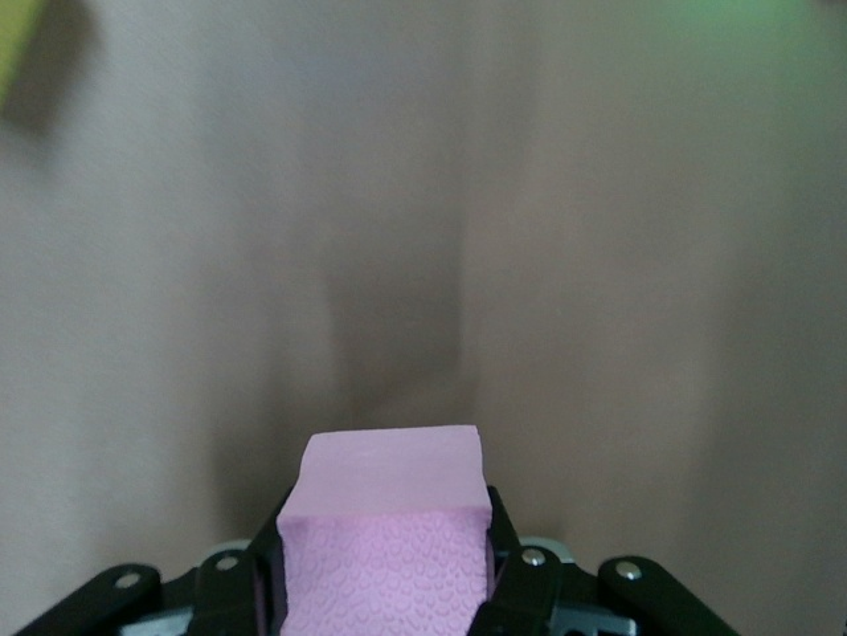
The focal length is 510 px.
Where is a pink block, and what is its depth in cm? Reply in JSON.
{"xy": [384, 522], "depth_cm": 12.5}
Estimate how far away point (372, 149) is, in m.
0.227
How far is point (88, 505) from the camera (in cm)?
22.0
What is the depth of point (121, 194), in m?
0.198
